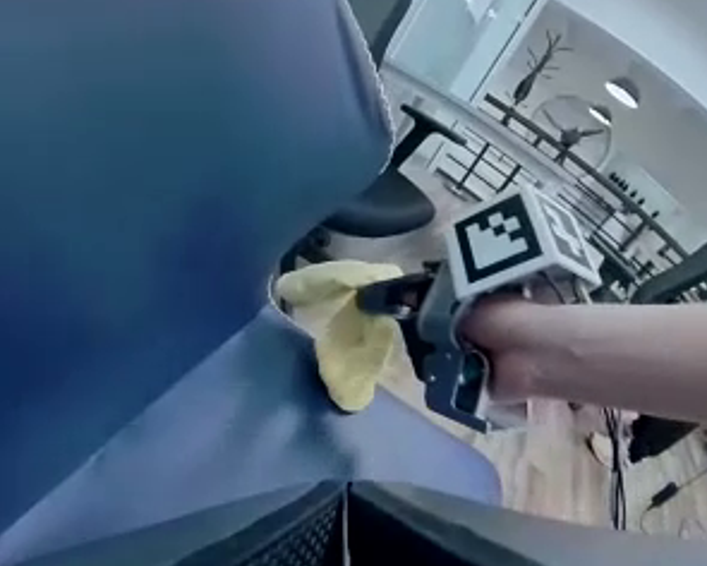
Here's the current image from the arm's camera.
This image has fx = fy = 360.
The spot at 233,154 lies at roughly 20.5 centimeters from the camera.
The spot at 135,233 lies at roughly 16.0 centimeters from the camera.
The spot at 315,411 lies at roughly 35.0 centimeters from the camera.
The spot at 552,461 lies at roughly 116.3 centimeters from the camera.
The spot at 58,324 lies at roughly 13.6 centimeters from the camera.
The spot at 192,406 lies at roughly 28.5 centimeters from the camera.
